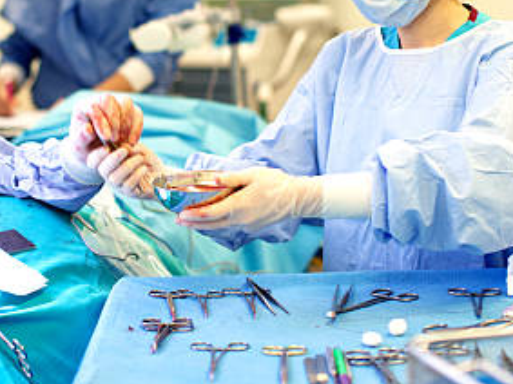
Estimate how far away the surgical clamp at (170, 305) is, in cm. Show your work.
Edge pixels: (148, 295), (190, 295)
True size parallel to the image plane ≈ 6.7 cm
Size in the image = 190 − 148 = 42 px
Focal length ≈ 1030 px
Depth = focal length × true size / size in the image = 1030 × 6.7 / 42 = 164.3 cm
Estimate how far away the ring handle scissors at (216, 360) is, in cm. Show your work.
Edge pixels: (190, 347), (249, 347)
True size parallel to the image plane ≈ 8.0 cm
Size in the image = 249 − 190 = 59 px
Depth = focal length × true size / size in the image = 1030 × 8.0 / 59 = 139.7 cm
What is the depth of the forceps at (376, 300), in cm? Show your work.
Edge pixels: (326, 316), (418, 294)
True size parallel to the image plane ≈ 14.4 cm
Size in the image = √((418 − 326)² + (316 − 294)²) = 95 px
Depth = focal length × true size / size in the image = 1030 × 14.4 / 95 = 156.1 cm
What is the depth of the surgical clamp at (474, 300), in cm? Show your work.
Edge pixels: (447, 292), (501, 292)
True size parallel to the image plane ≈ 8.2 cm
Size in the image = 501 − 447 = 54 px
Depth = focal length × true size / size in the image = 1030 × 8.2 / 54 = 156.4 cm
